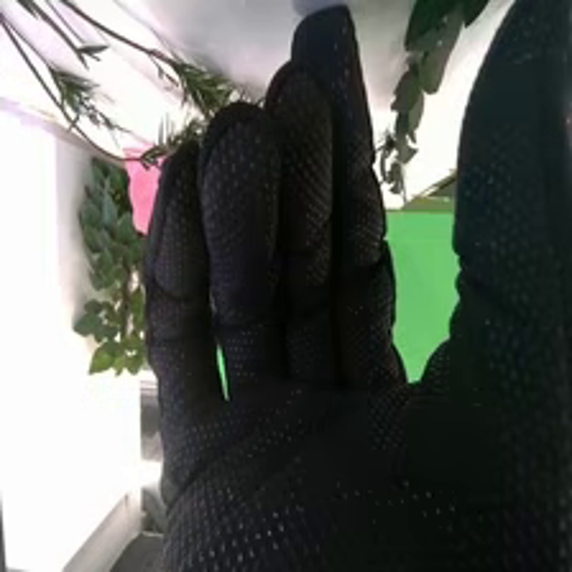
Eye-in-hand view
- range to the spot at (95, 317): 2.44 m
- the spot at (95, 238) distance to camera: 2.44 m
- estimated depth of the spot at (151, 448): 3.10 m
- the spot at (98, 243) range from camera: 2.44 m
